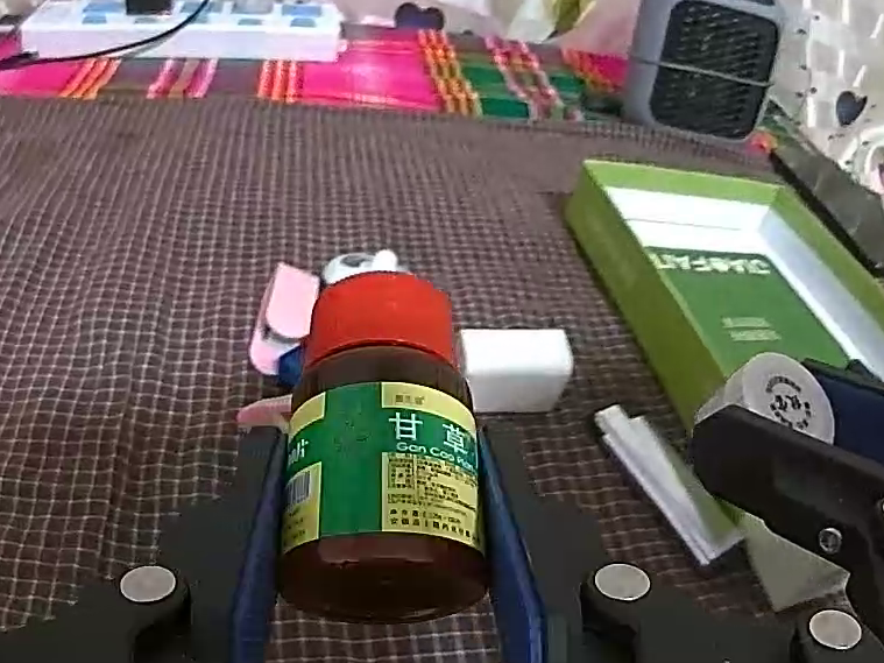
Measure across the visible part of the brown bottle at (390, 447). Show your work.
Real size ≈ 2.7 cm
Edges: (288, 447), (478, 447)
Apparent size = 478 - 288 = 190 px
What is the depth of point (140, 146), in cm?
39.1
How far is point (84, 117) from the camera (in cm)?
41.2
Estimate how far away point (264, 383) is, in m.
0.257
